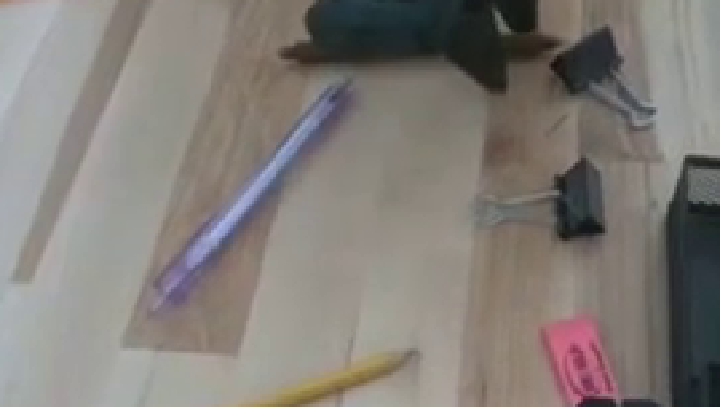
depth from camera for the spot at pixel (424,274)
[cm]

36.8 centimetres

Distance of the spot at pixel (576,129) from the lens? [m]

0.409 metres

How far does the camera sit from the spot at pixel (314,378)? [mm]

340 millimetres

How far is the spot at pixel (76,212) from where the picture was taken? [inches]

16.0 inches

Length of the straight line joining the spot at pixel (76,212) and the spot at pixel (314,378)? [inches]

5.4 inches

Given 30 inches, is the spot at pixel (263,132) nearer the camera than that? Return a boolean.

true

